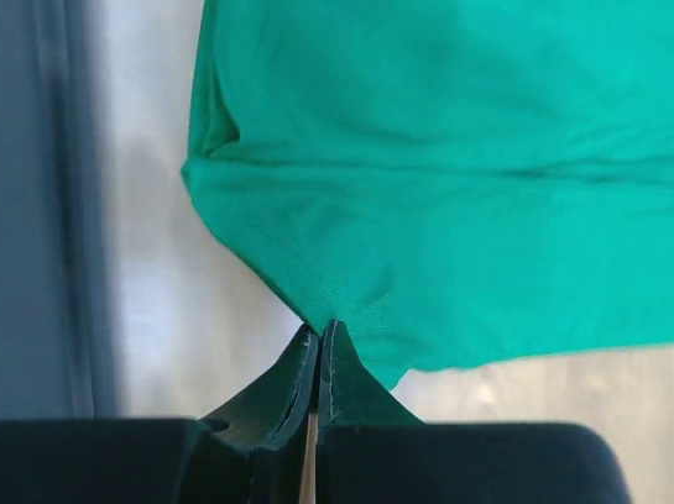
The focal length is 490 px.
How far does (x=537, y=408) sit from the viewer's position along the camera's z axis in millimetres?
271

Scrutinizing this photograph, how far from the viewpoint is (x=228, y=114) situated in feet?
0.694

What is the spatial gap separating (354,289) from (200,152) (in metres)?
0.091

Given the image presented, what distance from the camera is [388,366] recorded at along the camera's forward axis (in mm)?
244

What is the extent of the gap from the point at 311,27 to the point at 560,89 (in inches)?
4.93

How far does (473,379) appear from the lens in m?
0.260

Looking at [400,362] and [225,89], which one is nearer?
[225,89]

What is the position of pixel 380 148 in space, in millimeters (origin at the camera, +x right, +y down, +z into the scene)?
(20, -47, 227)

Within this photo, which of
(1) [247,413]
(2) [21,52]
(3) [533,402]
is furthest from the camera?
(3) [533,402]

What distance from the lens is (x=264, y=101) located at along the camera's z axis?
214mm

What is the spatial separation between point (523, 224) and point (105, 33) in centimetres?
21.1

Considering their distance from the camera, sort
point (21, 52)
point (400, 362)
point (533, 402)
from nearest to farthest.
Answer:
point (21, 52) → point (400, 362) → point (533, 402)

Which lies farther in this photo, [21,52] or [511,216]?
[511,216]

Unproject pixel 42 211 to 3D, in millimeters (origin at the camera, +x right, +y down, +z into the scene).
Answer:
(-124, -17, 206)

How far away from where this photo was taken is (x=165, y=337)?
0.224 m

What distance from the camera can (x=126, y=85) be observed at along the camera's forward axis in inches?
8.25

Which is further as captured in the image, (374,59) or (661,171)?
(661,171)

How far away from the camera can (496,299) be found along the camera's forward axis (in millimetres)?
253

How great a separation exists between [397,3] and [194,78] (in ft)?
0.308

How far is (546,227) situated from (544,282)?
29 millimetres

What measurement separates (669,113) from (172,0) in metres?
0.255

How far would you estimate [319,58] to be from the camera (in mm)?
214

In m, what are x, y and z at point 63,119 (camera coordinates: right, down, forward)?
(-0.114, -0.055, 0.206)
